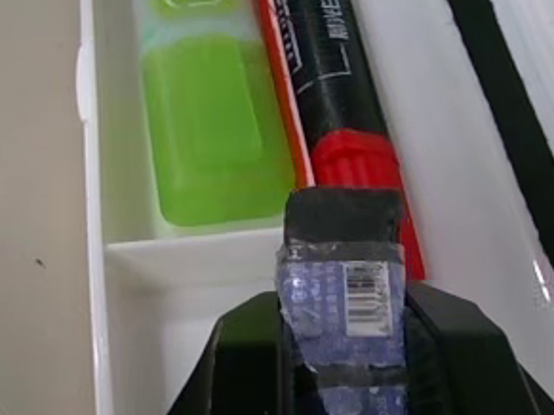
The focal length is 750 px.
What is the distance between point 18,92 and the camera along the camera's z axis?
17.2 cm

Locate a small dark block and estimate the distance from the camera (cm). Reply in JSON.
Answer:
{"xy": [345, 343], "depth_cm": 8.6}

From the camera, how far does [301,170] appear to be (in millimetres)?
142

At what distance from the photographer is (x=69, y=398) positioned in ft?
0.446

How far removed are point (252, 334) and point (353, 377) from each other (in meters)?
0.012

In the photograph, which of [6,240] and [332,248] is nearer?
[332,248]

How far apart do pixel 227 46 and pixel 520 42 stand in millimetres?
61

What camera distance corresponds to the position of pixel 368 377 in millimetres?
84

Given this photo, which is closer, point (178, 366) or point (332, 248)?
point (332, 248)

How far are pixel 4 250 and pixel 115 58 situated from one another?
0.151 ft

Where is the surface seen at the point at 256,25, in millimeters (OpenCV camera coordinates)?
(-4, -38, 160)

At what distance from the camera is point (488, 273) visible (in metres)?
0.148

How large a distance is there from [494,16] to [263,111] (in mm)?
58

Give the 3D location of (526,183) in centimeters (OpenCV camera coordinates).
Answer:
(5.0, -0.5, 15.2)

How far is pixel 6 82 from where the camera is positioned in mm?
173

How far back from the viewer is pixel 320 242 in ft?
0.315

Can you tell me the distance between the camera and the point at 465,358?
0.074 metres

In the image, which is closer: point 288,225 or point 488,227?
point 288,225
